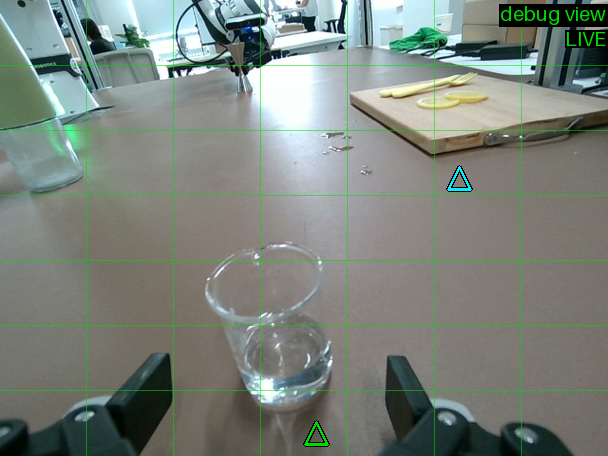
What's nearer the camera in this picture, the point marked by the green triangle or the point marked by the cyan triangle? the point marked by the green triangle
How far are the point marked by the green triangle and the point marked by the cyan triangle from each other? 0.270 m
